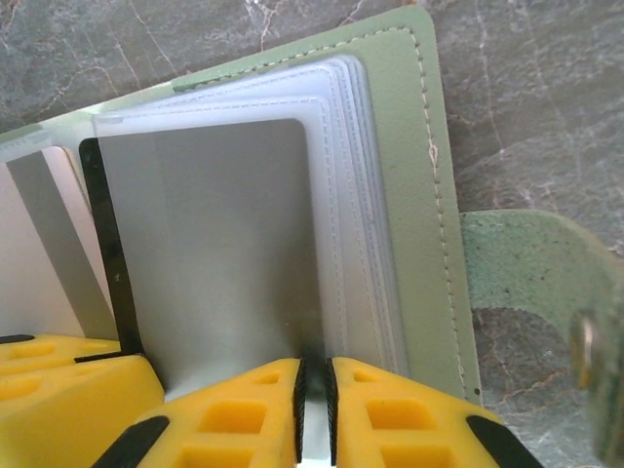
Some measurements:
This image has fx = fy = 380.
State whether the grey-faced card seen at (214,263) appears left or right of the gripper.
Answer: Left
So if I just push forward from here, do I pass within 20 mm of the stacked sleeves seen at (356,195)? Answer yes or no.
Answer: No
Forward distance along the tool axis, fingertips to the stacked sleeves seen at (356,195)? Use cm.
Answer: 0.9 cm
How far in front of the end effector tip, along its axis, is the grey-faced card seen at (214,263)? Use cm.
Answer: 1.2 cm
